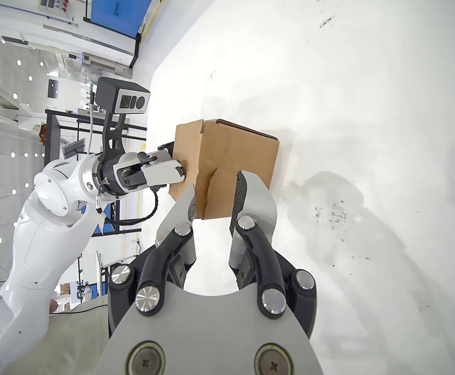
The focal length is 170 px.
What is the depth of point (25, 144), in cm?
386.7
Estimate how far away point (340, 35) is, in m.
0.13
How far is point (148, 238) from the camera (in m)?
0.54
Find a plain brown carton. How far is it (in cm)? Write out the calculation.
Location: (212, 150)
Edges: (217, 217), (229, 122)
Apparent size = sqrt((229 - 217)^2 + (217 - 122)^2) = 96 px
Physical size: about 8.6 cm
Distance from the camera = focal length * physical size / apparent size = 170 * 8.6 / 96 = 15.2 cm
